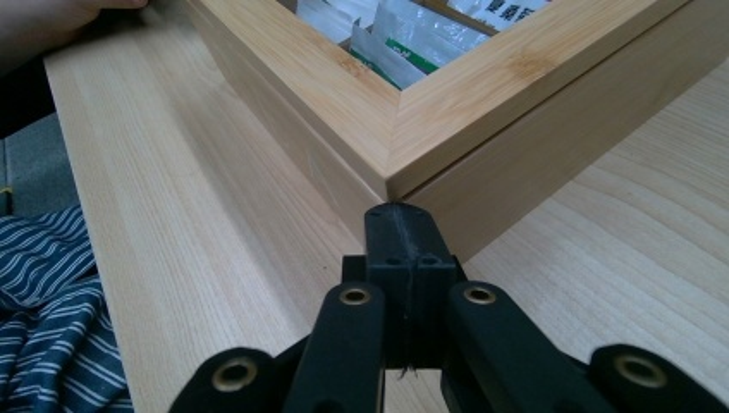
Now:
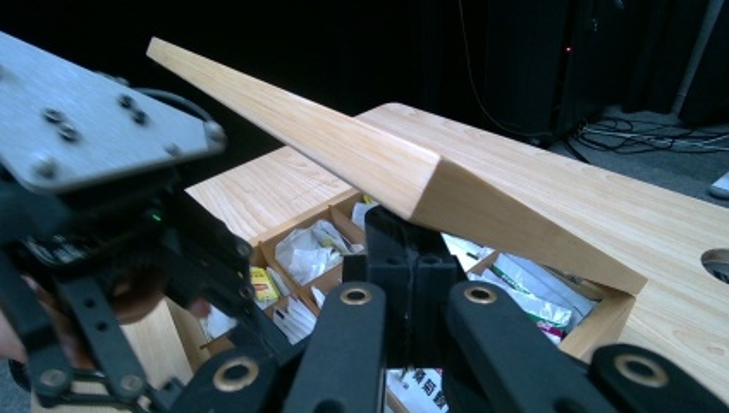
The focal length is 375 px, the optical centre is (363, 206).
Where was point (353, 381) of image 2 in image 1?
on the gripper
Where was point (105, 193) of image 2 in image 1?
out of view
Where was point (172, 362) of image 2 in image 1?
[201, 97]
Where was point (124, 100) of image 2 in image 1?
moved
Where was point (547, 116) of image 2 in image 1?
out of view
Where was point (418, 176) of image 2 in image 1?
moved
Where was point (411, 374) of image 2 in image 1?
[498, 18]
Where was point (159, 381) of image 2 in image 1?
[189, 113]
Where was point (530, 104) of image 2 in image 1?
out of view
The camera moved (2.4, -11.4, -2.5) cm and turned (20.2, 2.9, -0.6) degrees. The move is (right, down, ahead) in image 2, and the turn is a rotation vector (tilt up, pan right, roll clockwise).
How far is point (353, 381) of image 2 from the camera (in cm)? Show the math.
In image 1: it moves with the camera, so can't triangulate
Depth by eye ~ 5.1 cm
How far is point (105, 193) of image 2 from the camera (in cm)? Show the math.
In image 1: out of view, so can't triangulate
Depth by eye ~ 11.9 cm
